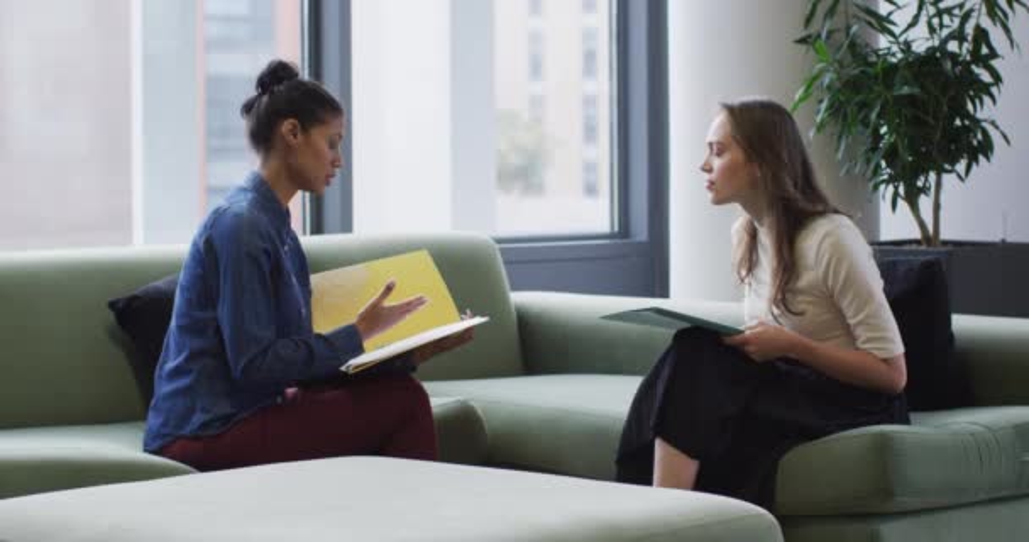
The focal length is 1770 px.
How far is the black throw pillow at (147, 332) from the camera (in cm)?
383.0
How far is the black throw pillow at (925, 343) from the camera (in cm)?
375.4
